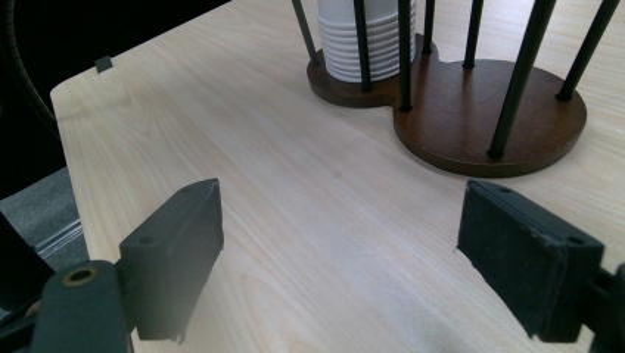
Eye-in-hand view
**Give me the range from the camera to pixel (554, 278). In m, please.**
0.063 m

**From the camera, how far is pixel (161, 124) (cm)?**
29.0 cm

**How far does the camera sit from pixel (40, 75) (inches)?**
37.3 in

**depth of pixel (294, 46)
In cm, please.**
33.9 cm

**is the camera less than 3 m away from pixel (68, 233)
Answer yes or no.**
Yes

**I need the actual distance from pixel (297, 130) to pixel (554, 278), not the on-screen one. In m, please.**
0.196 m

